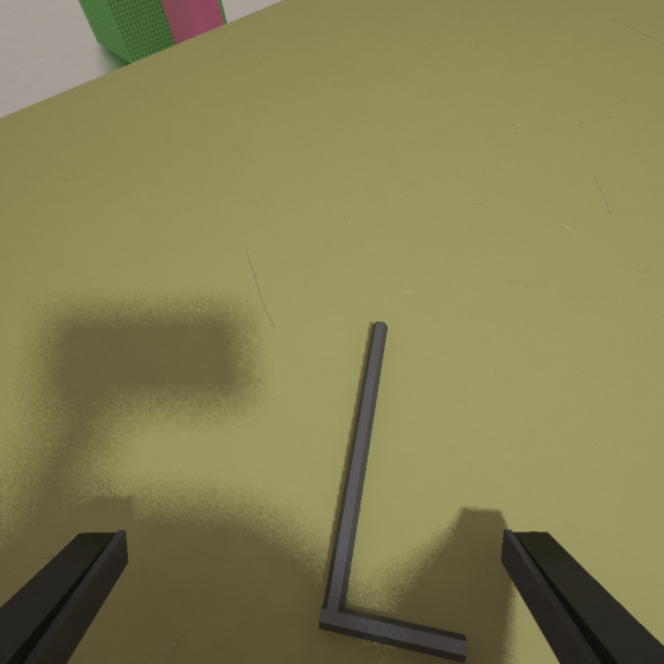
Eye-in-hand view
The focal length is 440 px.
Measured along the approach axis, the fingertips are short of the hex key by 0.8 cm.
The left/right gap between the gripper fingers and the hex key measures 0.6 cm to the right.
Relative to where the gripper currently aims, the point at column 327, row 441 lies 0.3 cm to the right and 0.9 cm up.
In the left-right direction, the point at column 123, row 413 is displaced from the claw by 5.4 cm to the left.
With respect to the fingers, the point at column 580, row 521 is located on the right.
